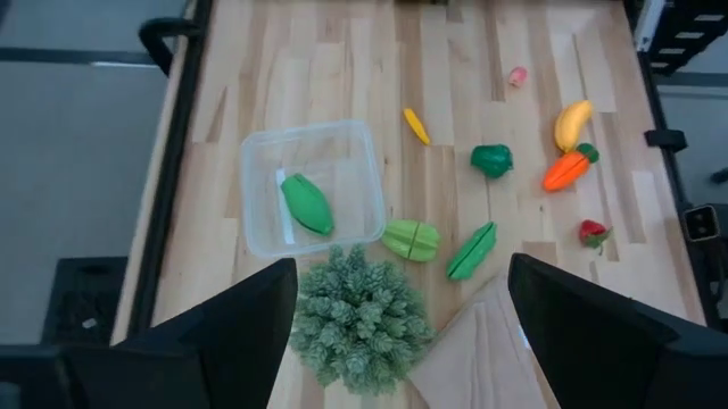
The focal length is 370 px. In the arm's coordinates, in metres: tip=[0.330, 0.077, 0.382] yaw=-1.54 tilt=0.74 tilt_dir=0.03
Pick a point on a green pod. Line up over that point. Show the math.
Green pod: at (307, 202)
Going straight down, the gripper lands at: (378, 332)
Gap right in the picture ~ -0.089 m
Gap up in the picture ~ 0.163 m
Picture right, in the arm's axes = (cos(yaw), sin(yaw)) = (cos(-1.54), sin(-1.54)) = (0.031, -1.000)
Picture up, in the arm's axes = (-sin(yaw), cos(yaw)) = (1.000, 0.031)
Move = gap right * picture right + gap up * picture up = -0.089 * (0.031, -1.000) + 0.163 * (1.000, 0.031) = (0.160, 0.094) m
Goal = tip + move = (0.330, 0.077) + (0.160, 0.094) = (0.490, 0.171) m
Length of the move = sqrt(0.160**2 + 0.094**2) = 0.186 m
Already lined up (within 0.02 m)? 0.186 >= 0.02, so no
